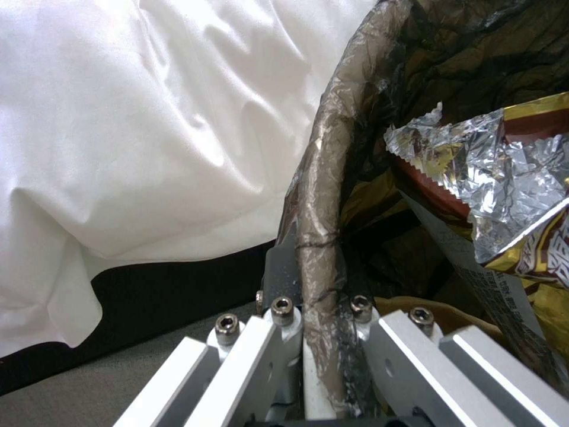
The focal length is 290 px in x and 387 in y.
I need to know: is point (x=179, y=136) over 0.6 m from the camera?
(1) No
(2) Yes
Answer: 1
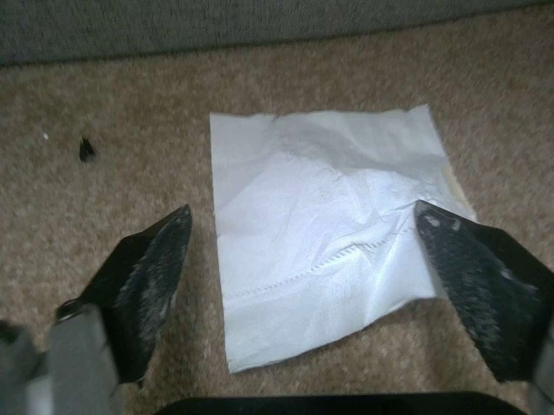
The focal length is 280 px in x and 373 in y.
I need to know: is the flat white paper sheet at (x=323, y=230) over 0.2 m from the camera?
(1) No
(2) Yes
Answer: 1
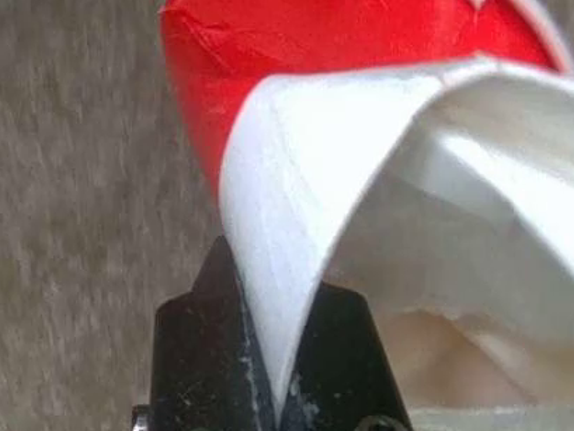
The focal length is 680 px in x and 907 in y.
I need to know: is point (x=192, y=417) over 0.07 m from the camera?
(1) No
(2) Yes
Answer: 2
